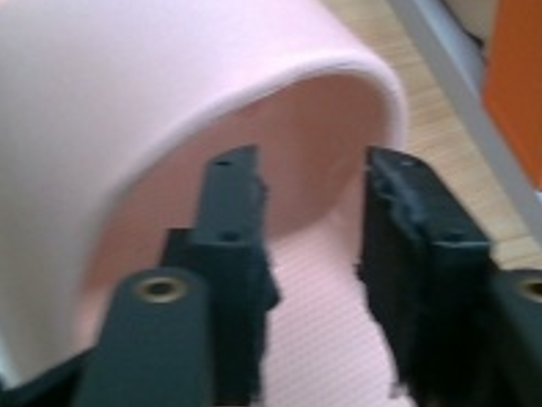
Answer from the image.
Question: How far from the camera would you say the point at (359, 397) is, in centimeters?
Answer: 17.0cm from the camera.

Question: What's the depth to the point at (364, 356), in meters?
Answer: About 0.175m from the camera.

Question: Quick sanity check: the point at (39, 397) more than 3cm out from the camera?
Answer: yes

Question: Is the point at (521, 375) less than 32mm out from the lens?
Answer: no

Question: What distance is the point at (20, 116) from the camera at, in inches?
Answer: Approximately 4.8in.

